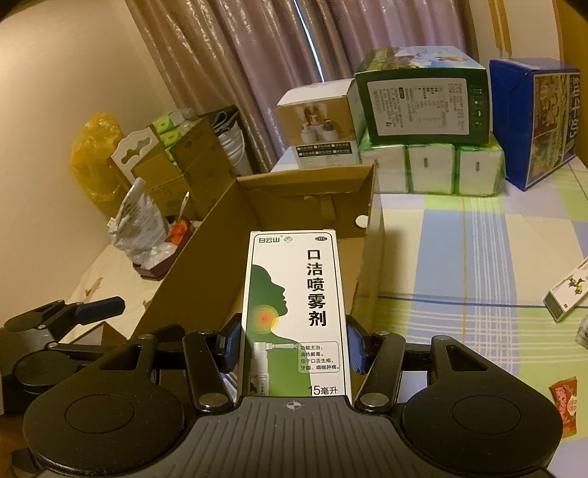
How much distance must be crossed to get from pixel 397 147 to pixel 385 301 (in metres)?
0.245

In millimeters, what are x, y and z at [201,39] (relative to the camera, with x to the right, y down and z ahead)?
(-537, -1265, 1190)

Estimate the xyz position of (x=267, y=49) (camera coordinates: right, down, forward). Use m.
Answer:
(-0.134, -1.106, 1.186)

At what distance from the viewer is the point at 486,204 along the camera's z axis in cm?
37.9

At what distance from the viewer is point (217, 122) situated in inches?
53.15

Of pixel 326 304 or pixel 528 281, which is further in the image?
pixel 528 281

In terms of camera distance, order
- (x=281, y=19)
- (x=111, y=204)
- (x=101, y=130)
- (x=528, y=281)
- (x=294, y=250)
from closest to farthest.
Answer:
(x=294, y=250)
(x=528, y=281)
(x=281, y=19)
(x=101, y=130)
(x=111, y=204)

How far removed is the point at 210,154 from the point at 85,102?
930 millimetres

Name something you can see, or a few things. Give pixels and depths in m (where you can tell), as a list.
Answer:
- red sachet (564, 406)
- cardboard box (206, 265): 0.356 m
- blue box (537, 118)
- small packet box (568, 294)

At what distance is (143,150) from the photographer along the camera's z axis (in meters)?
1.255

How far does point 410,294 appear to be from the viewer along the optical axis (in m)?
0.332

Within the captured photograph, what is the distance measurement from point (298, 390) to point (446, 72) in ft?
1.361

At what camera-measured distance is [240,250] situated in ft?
1.395

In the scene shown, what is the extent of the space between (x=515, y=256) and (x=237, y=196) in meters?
0.430

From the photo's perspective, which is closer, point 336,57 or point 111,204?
point 336,57

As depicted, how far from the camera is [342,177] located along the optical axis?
34.6 centimetres

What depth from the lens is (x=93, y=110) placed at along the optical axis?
1161mm

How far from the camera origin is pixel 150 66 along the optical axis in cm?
138.3
